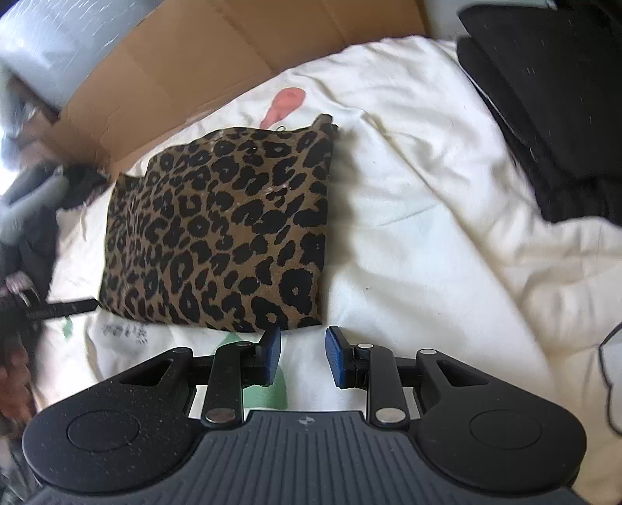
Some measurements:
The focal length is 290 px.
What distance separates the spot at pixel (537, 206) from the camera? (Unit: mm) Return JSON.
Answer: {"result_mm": 141}
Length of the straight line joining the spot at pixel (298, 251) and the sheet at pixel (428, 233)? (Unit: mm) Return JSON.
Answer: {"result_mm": 84}
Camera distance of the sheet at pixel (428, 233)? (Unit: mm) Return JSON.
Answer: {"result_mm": 168}
